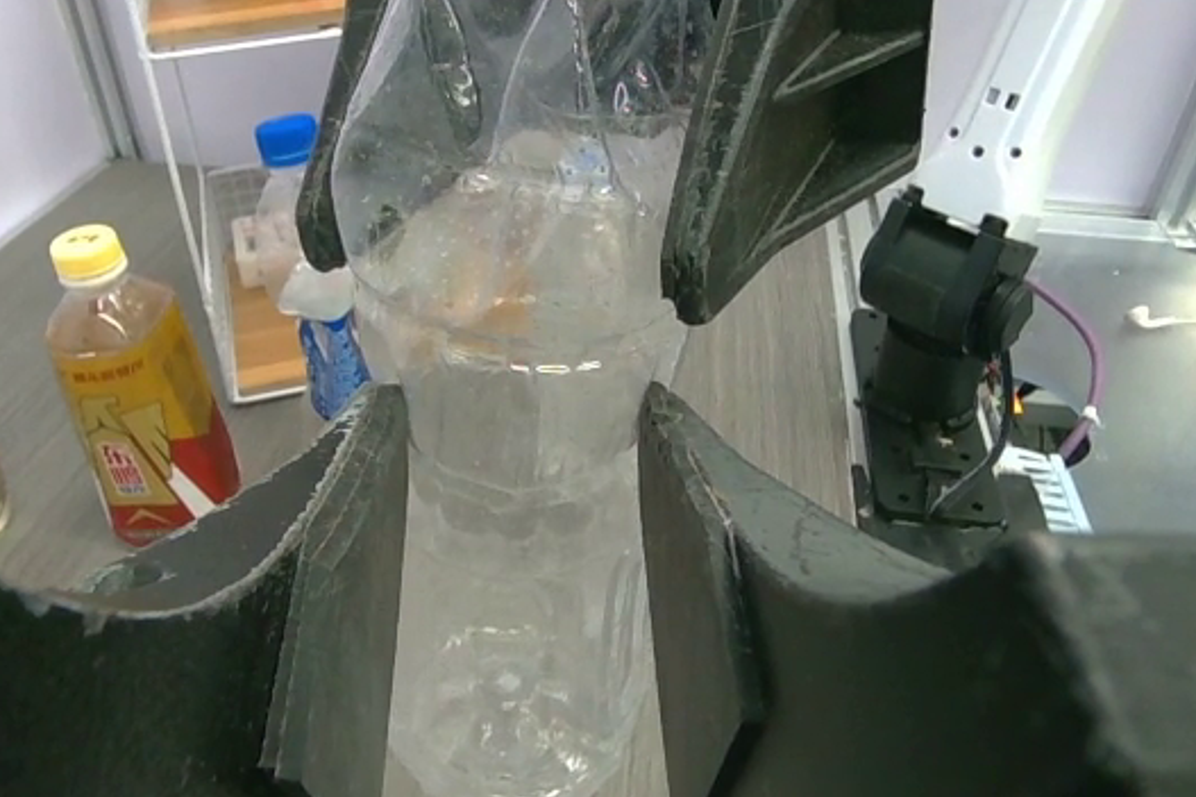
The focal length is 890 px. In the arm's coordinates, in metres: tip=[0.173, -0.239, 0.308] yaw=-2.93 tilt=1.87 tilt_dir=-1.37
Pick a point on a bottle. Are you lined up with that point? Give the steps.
Bottle: at (509, 146)
Spot straight below the gripper: (524, 407)
Gap right in the image ≈ 0.001 m
Gap up in the image ≈ 0.000 m
Image right, in the arm's axes = (cos(yaw), sin(yaw)) = (cos(-2.93), sin(-2.93)) = (-0.978, -0.210)
Image up, in the arm's axes = (-sin(yaw), cos(yaw)) = (0.210, -0.978)
Move = gap right × image right + gap up × image up = 0.001 × (-0.978, -0.210) + 0.000 × (0.210, -0.978) = (-0.001, 0.000) m
Target = tip + move = (0.173, -0.239) + (-0.001, 0.000) = (0.172, -0.239) m
Distance to move = √((-0.001)² + 0.000²) = 0.001 m
Lined up (within 0.02 m)? 0.001 < 0.02, so yes
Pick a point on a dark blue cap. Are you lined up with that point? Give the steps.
Dark blue cap: at (287, 139)
Spot straight below the gripper: (524, 407)
Gap right in the image ≈ -0.118 m
Gap up in the image ≈ 0.277 m
Image right, in the arm's axes = (cos(yaw), sin(yaw)) = (cos(-2.93), sin(-2.93)) = (-0.978, -0.210)
Image up, in the arm's axes = (-sin(yaw), cos(yaw)) = (0.210, -0.978)
Move = gap right × image right + gap up × image up = -0.118 × (-0.978, -0.210) + 0.277 × (0.210, -0.978) = (0.174, -0.246) m
Target = tip + move = (0.173, -0.239) + (0.174, -0.246) = (0.347, -0.485) m
Distance to move = √(0.174² + (-0.246)²) = 0.301 m
Lined up (within 0.02 m)? 0.301 ≥ 0.02, so no
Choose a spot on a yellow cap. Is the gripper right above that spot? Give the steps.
Yellow cap: at (85, 253)
Spot straight below the gripper: (524, 407)
Gap right in the image ≈ -0.212 m
Gap up in the image ≈ 0.242 m
Image right, in the arm's axes = (cos(yaw), sin(yaw)) = (cos(-2.93), sin(-2.93)) = (-0.978, -0.210)
Image up, in the arm's axes = (-sin(yaw), cos(yaw)) = (0.210, -0.978)
Move = gap right × image right + gap up × image up = -0.212 × (-0.978, -0.210) + 0.242 × (0.210, -0.978) = (0.258, -0.192) m
Target = tip + move = (0.173, -0.239) + (0.258, -0.192) = (0.431, -0.431) m
Distance to move = √(0.258² + (-0.192)²) = 0.322 m
Lined up (within 0.02 m)? 0.322 ≥ 0.02, so no
